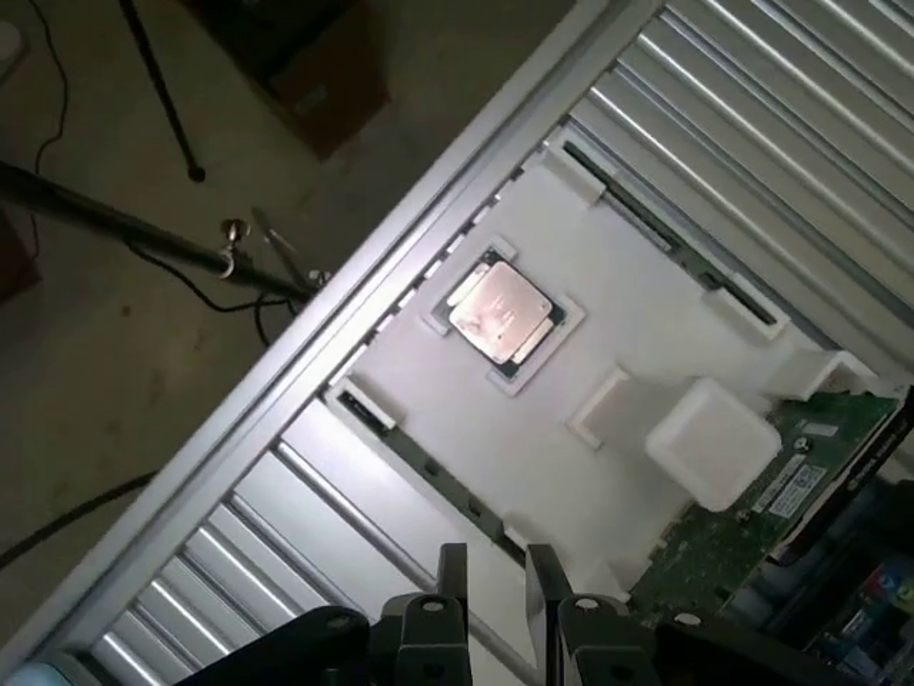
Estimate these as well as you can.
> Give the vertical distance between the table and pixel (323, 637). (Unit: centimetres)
Its height is 21.8 centimeters.
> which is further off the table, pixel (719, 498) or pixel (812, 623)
Pixel (719, 498) is higher.
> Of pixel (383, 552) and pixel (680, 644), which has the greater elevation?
Pixel (680, 644) is higher.
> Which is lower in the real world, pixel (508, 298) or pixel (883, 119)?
It's pixel (883, 119).
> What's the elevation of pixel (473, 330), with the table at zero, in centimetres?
Its height is 2.0 centimeters.
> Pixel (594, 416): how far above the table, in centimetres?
Its height is 1.7 centimeters.
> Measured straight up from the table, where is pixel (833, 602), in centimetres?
Its height is 1.6 centimeters.
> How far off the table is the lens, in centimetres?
It's 30.6 centimeters up.
